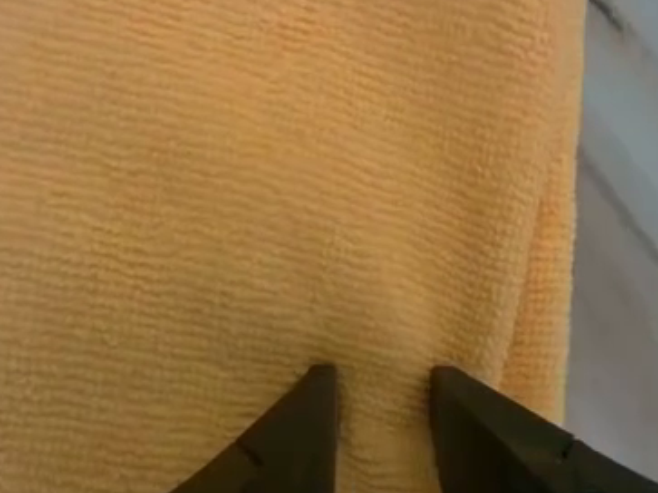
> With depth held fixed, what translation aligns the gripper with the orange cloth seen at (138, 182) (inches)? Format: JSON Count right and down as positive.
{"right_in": -1.7, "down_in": -1.5}
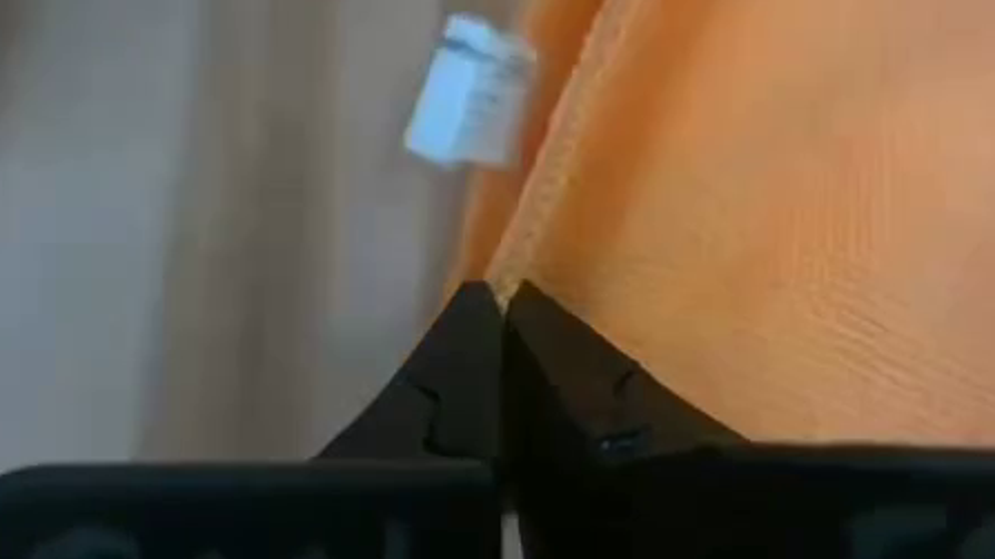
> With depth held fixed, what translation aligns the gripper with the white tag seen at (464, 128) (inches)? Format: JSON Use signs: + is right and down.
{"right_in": -0.1, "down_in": -0.8}
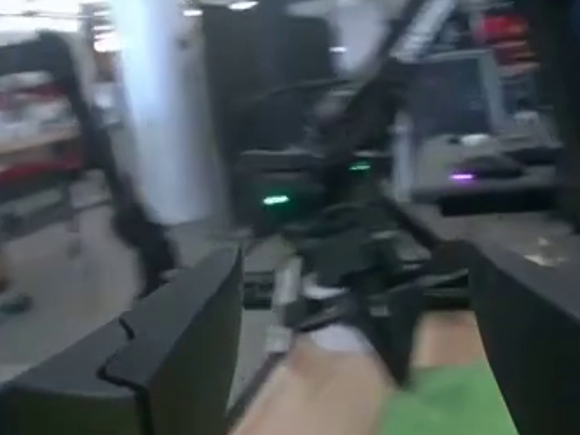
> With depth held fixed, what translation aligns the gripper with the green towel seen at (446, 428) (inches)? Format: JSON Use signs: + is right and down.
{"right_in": 4.3, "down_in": 12.5}
